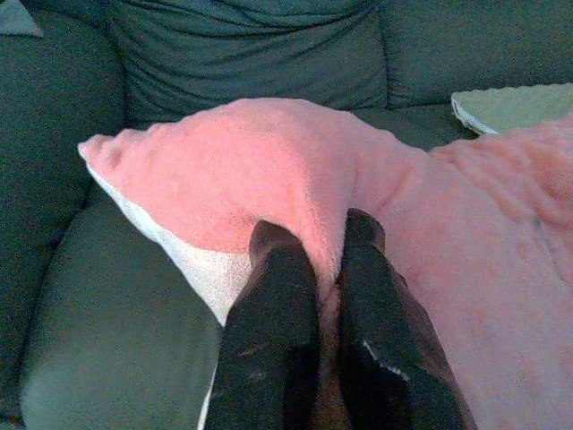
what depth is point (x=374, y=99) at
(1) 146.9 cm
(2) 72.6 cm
(2) 72.6 cm

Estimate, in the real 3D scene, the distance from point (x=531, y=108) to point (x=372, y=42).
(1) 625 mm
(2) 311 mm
(2) 311 mm

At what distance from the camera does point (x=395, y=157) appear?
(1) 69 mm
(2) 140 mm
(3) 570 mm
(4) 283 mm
(2) 140 mm

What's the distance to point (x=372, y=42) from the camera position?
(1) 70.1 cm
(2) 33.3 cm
(1) 70.1 cm

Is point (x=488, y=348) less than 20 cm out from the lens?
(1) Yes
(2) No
(1) Yes

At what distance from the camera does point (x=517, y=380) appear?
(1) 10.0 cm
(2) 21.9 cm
(1) 10.0 cm

